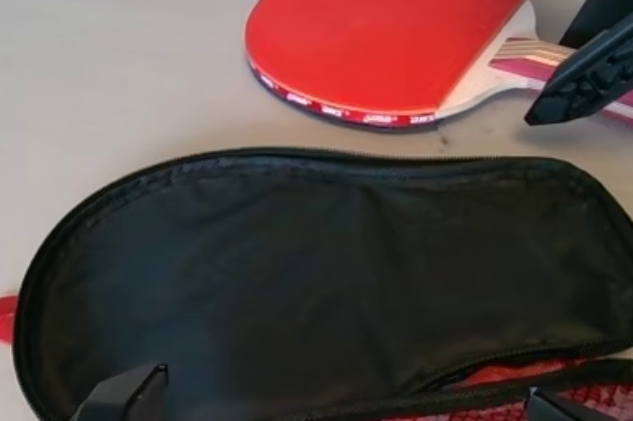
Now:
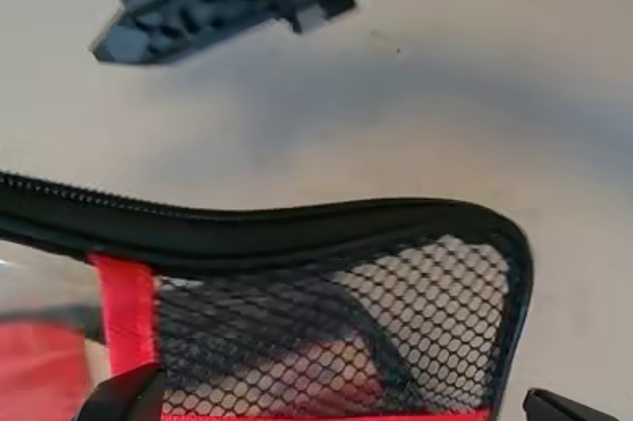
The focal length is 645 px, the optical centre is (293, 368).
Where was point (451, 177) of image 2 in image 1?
hidden
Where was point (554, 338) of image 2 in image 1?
out of view
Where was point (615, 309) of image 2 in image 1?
out of view
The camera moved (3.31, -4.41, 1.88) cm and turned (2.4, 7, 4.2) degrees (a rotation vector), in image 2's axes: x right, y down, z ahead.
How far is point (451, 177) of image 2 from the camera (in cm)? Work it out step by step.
Same point in image 1: hidden, so can't triangulate
Estimated depth ≈ 34.3 cm
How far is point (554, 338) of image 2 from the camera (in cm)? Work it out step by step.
Same point in image 1: out of view, so can't triangulate
Estimated depth ≈ 29.6 cm
